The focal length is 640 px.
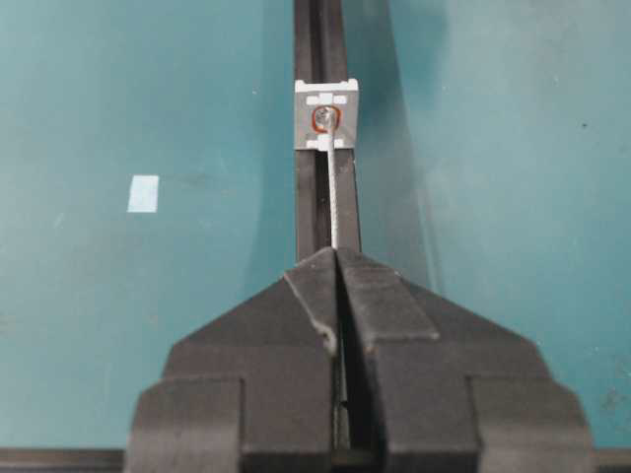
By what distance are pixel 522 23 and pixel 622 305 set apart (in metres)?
0.15

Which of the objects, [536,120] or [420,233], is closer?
[420,233]

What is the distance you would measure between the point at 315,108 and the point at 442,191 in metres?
0.08

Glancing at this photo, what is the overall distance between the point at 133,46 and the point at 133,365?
0.512 ft

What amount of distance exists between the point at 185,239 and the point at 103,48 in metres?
0.12

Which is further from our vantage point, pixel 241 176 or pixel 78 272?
pixel 241 176

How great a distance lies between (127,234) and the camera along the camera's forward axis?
0.783ft

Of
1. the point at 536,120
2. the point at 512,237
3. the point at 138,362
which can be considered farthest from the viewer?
the point at 536,120

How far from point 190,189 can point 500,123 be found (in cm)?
13.1

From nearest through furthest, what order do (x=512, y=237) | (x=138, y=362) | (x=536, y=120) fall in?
(x=138, y=362), (x=512, y=237), (x=536, y=120)

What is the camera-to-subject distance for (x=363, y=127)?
26.8 cm

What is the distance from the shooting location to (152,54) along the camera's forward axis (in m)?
0.29

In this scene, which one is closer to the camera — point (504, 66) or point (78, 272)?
point (78, 272)

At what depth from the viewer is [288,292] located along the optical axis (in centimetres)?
10.9

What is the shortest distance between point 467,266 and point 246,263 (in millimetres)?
80

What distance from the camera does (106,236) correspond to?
238 mm

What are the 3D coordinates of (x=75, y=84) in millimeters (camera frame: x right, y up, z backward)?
(-103, 71, -280)

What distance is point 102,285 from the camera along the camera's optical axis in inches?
8.94

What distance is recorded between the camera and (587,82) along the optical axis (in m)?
0.28

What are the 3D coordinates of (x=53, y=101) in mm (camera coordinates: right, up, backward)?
(-111, 62, -275)

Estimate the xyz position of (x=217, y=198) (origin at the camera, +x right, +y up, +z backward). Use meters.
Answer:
(-0.036, 0.018, -0.248)

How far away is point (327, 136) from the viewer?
205mm

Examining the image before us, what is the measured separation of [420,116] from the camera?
0.891 ft
